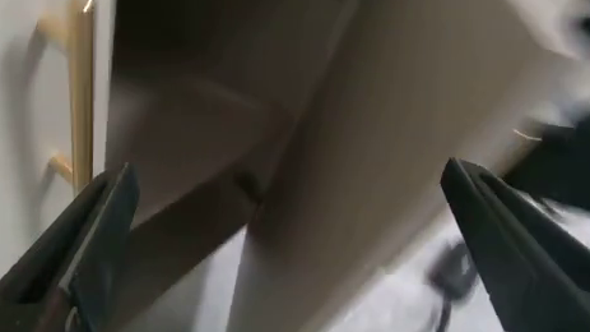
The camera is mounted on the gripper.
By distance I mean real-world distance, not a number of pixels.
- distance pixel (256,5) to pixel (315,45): 99 millimetres.
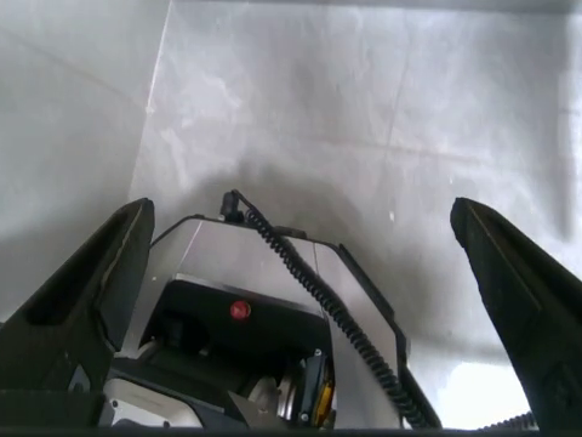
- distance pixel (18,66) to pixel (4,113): 79 millimetres.
